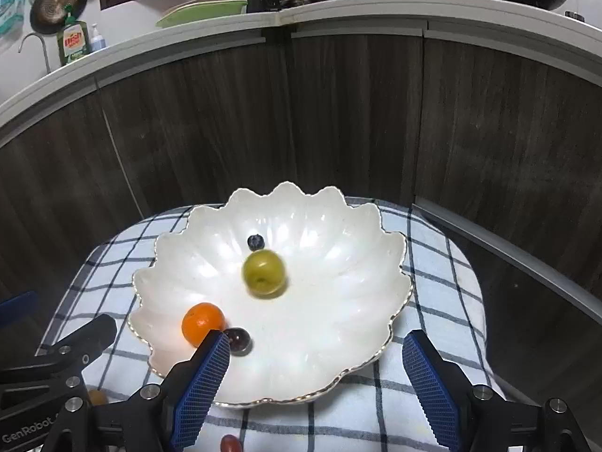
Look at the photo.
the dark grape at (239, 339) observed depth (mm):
259
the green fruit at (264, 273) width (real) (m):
0.045
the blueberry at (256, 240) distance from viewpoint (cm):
37.0
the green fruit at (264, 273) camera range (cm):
30.2
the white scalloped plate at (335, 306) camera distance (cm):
30.3
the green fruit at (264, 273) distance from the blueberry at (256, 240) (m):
0.081
